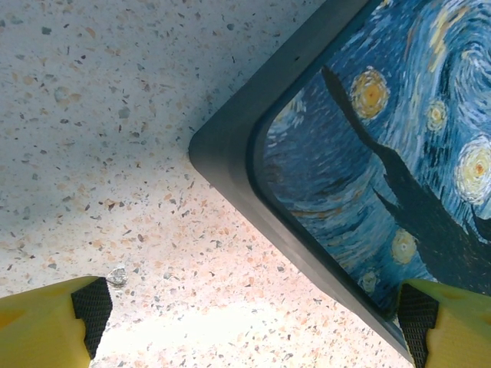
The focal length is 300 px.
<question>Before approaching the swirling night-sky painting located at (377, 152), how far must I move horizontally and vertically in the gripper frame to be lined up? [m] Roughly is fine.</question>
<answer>right 0.04 m / up 0.04 m</answer>
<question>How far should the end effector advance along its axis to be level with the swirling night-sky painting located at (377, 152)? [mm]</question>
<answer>13 mm</answer>
